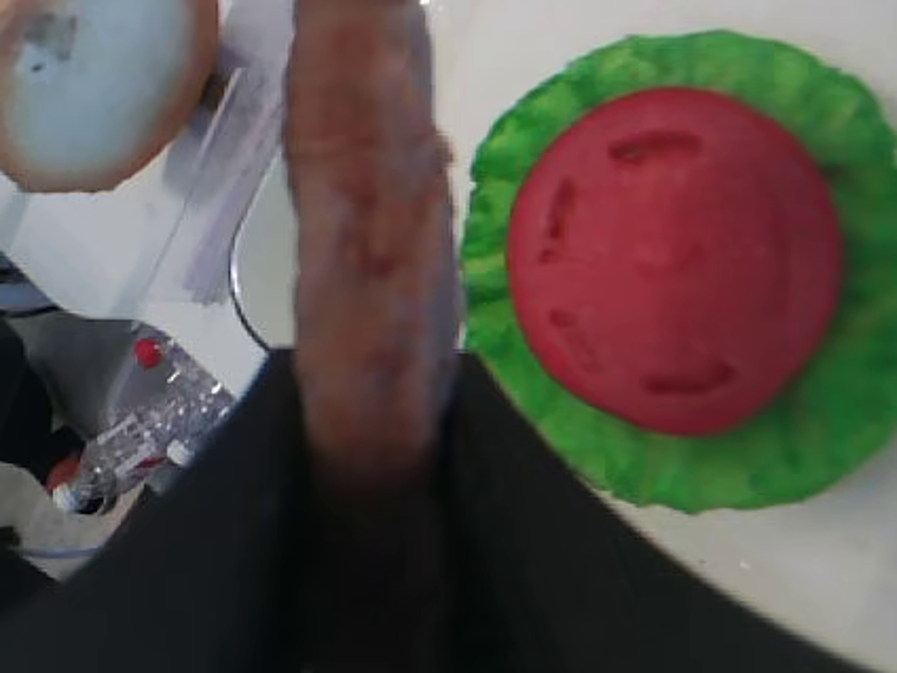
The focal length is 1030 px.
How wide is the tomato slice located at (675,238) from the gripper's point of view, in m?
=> 0.081
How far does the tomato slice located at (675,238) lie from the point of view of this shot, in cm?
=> 25.3
